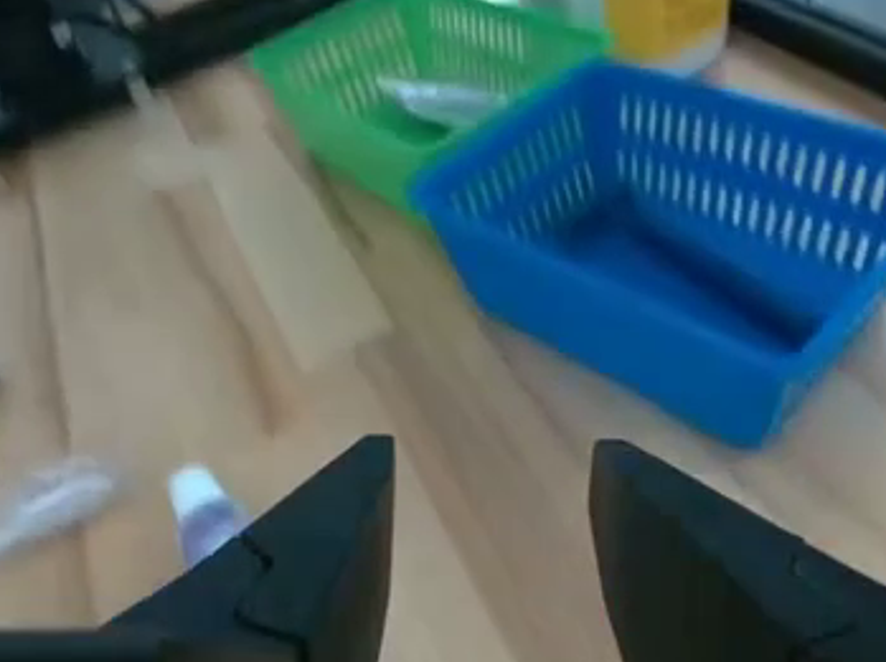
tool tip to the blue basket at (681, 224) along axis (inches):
9.3
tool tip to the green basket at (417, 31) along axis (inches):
15.1
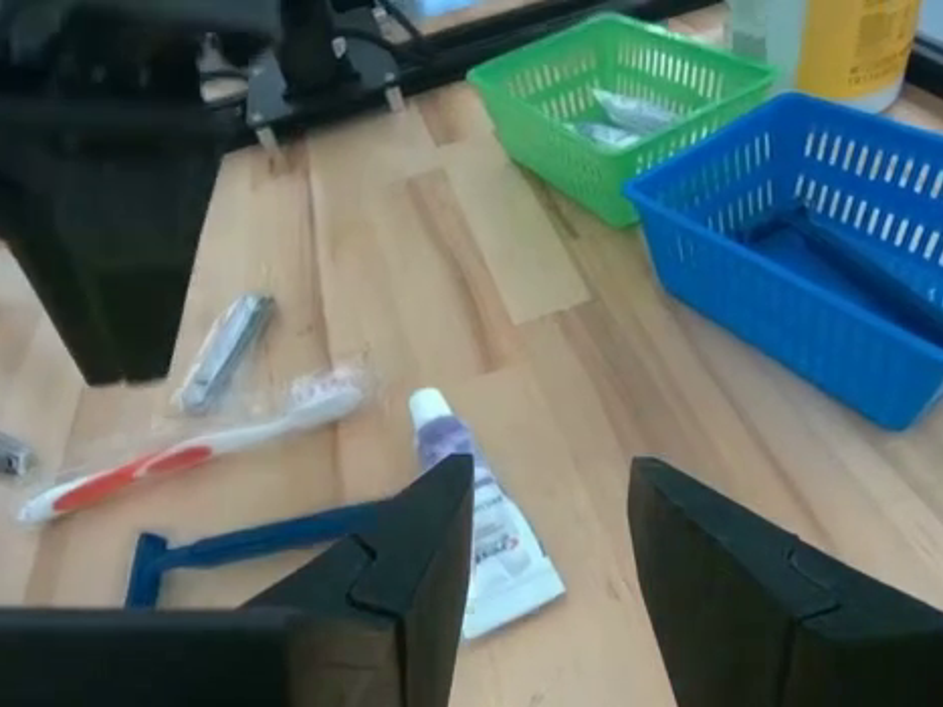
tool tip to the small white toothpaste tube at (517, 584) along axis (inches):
3.3
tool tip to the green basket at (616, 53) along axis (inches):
14.9
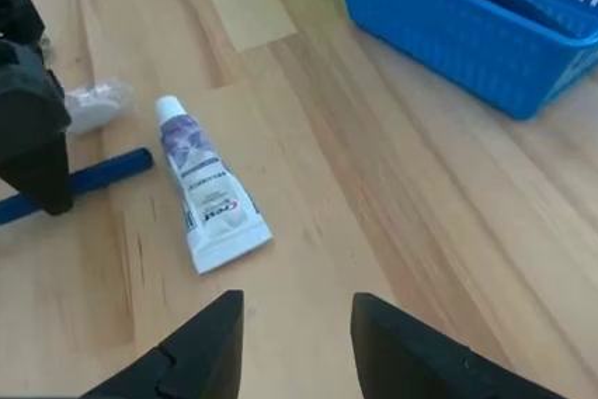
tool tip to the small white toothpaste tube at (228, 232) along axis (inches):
3.8
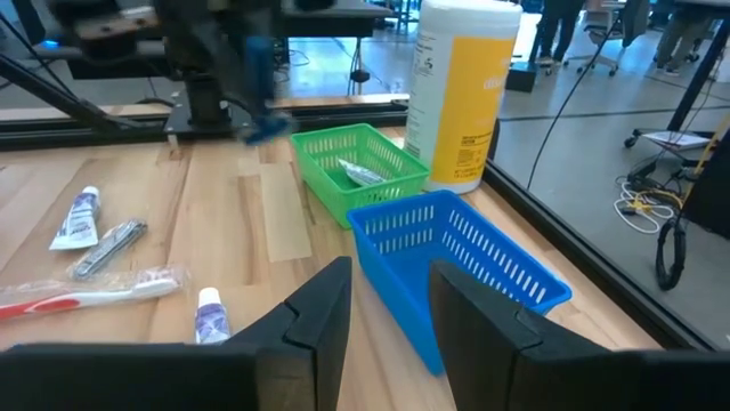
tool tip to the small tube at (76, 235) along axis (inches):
8.7
